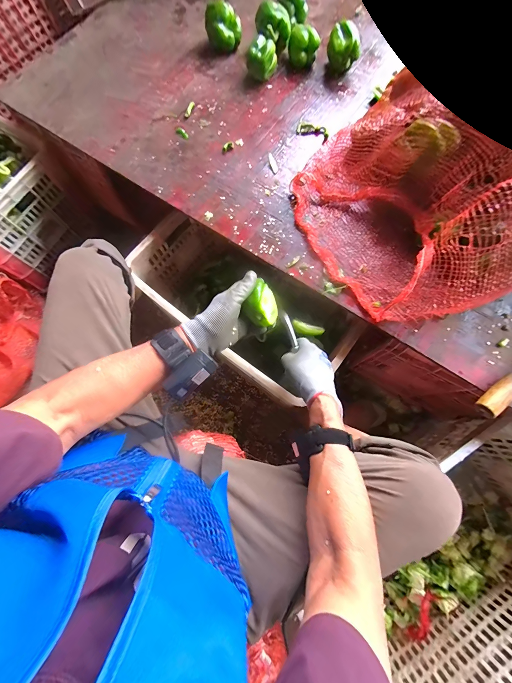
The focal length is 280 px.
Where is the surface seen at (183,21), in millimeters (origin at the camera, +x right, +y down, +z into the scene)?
(-194, -853, 742)

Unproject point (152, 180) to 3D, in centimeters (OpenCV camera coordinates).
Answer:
(-22.2, -34.4, 59.5)

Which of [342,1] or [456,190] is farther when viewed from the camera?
[342,1]

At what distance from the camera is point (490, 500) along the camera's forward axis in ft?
2.209

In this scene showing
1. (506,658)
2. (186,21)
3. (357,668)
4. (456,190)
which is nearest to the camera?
(357,668)

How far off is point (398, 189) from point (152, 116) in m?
0.576

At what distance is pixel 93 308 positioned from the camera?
0.465 metres

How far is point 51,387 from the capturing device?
0.317 m

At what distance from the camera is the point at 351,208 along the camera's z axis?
0.560m

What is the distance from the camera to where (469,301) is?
438 mm

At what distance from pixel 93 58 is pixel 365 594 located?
3.744ft

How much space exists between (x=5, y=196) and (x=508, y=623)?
56.79 inches

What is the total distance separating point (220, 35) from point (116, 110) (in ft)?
1.010

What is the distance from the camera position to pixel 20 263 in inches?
32.08

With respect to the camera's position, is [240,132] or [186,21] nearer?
[240,132]

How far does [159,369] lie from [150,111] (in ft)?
2.155

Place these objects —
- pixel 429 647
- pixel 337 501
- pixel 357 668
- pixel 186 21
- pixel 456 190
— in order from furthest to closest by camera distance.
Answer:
pixel 186 21, pixel 429 647, pixel 456 190, pixel 337 501, pixel 357 668

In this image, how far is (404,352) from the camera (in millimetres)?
642

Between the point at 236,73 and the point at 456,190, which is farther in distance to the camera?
the point at 236,73

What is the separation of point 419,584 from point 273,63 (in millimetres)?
1242

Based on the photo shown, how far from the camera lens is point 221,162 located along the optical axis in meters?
0.614

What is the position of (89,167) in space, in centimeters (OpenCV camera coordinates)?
(-44.0, -46.1, 73.6)

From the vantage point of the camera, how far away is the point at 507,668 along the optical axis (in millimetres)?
473
